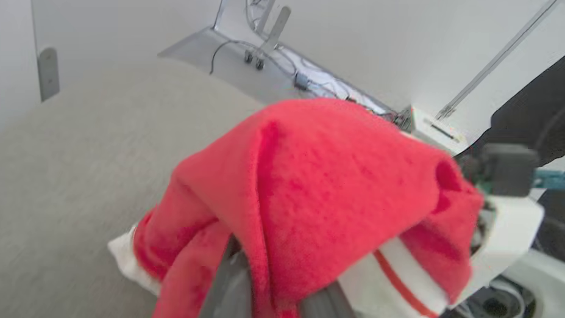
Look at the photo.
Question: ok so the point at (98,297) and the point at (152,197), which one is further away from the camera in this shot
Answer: point at (152,197)

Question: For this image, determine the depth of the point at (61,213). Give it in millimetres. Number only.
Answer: 261

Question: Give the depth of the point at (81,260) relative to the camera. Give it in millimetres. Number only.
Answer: 240

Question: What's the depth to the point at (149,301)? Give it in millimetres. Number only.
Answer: 242

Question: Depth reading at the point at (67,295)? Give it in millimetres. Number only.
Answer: 217

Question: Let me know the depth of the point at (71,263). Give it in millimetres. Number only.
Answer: 235

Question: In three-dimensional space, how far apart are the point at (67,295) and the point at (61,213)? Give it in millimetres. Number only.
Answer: 79

